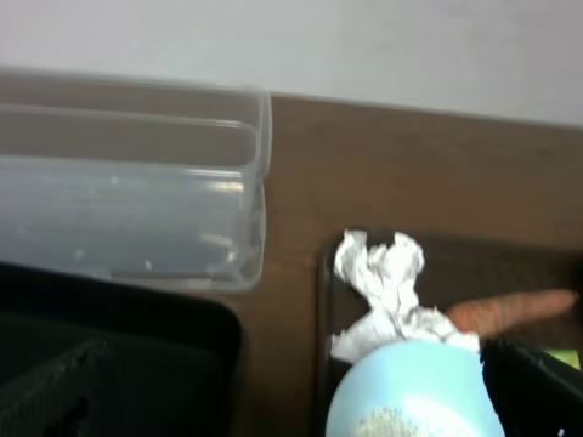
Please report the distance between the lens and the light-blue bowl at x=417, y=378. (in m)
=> ~0.206 m
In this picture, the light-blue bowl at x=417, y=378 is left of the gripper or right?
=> right
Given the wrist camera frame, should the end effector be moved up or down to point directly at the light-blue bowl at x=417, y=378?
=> down
